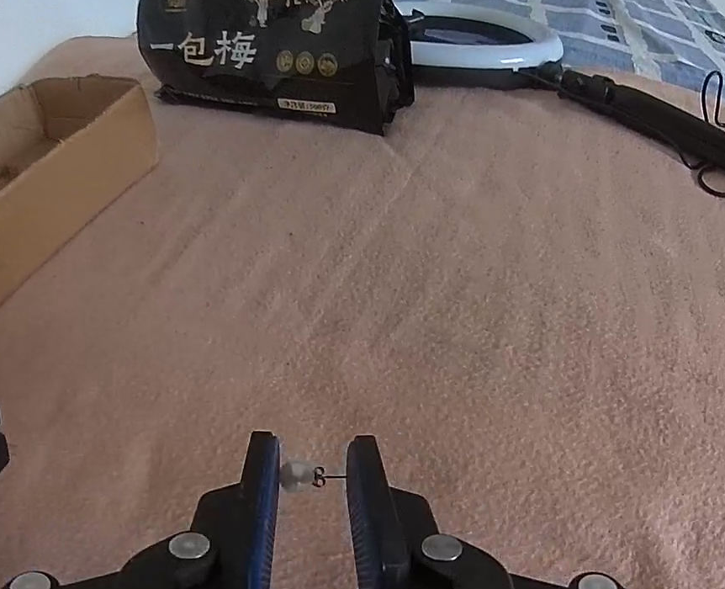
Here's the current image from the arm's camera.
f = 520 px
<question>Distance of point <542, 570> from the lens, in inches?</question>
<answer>Looks like 6.0 inches.</answer>
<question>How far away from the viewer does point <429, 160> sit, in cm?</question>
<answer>It's 33.1 centimetres away.</answer>
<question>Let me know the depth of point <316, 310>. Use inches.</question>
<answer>9.5 inches.</answer>
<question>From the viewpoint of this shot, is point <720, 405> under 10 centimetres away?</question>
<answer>no</answer>
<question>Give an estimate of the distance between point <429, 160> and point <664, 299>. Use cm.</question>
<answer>Looks like 17.2 centimetres.</answer>
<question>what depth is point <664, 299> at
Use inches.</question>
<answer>Depth: 9.4 inches.</answer>
